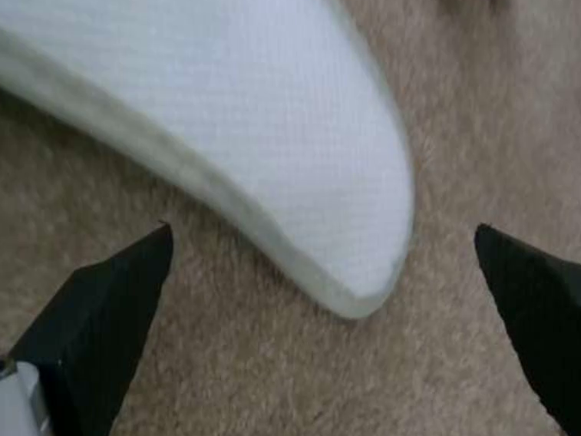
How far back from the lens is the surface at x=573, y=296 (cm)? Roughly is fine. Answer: 8 centimetres
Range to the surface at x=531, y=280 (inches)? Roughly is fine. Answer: 4 inches
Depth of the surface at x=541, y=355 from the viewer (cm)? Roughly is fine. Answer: 9 centimetres
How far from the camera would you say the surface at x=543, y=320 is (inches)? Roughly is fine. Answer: 4 inches
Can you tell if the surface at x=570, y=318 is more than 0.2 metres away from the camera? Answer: no
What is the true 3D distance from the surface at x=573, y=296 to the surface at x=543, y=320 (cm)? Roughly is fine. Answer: 1 centimetre
